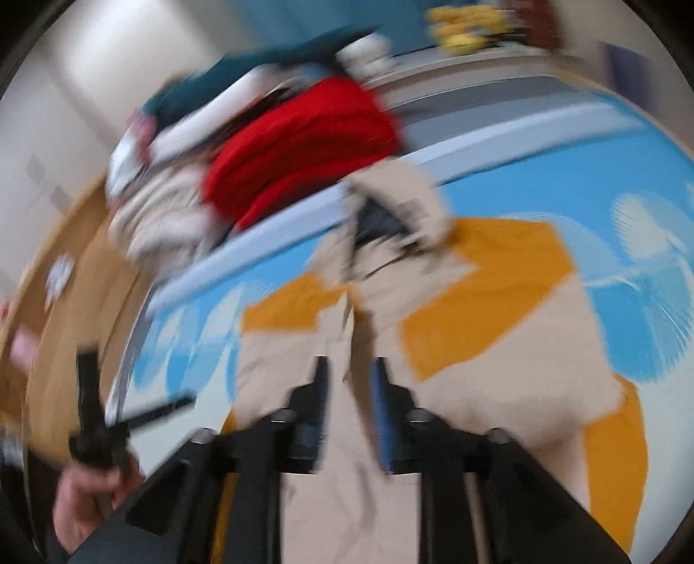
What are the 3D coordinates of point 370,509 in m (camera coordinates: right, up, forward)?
(0.023, -0.219, 0.209)

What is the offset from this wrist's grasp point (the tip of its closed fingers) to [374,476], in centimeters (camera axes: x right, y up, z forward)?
(2.6, -15.1, 10.1)

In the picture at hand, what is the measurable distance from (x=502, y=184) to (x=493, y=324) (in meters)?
0.300

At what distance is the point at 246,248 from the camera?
668 mm

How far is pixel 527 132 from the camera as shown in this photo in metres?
0.435

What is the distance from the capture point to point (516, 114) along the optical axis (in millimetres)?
519

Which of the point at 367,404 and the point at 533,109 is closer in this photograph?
the point at 367,404

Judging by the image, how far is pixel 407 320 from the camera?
1.115 feet

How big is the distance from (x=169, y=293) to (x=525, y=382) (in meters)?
0.996

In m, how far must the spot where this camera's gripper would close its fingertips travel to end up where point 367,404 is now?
0.185

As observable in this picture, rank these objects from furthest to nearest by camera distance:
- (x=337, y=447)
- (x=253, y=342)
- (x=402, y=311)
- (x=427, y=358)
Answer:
(x=253, y=342) > (x=402, y=311) > (x=427, y=358) > (x=337, y=447)

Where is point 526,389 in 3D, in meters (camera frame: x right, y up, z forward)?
(0.186, -0.099, 0.221)

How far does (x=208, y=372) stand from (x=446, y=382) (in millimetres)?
474

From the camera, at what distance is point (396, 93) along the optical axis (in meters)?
0.835

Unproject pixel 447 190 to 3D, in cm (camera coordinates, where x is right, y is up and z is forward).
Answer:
(19.5, 20.3, 47.1)

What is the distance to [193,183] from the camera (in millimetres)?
679

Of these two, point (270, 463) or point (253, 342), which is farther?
point (253, 342)

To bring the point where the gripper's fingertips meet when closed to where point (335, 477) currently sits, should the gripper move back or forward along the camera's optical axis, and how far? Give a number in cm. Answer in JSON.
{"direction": "forward", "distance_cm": 10.7}

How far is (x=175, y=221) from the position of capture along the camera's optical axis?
717mm

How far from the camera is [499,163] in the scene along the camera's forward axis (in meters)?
0.443

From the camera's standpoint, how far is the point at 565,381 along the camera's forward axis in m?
0.204

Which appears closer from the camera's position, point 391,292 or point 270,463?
point 270,463

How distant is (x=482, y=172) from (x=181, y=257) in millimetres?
935

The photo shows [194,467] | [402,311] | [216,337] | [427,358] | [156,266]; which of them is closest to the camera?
[194,467]

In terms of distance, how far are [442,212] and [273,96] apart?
1.857 feet

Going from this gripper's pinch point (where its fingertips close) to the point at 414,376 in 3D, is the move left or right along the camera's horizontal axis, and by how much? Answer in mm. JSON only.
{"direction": "right", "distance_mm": 75}

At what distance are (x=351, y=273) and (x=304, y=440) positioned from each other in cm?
34.2
